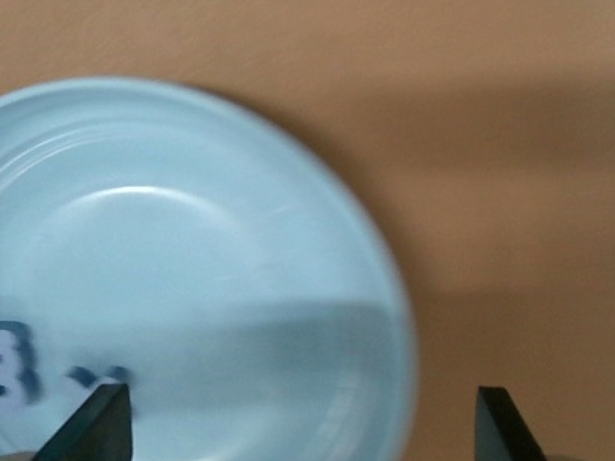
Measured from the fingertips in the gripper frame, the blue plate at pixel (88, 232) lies 8.4cm left, 4.4cm up and 5.9cm forward.
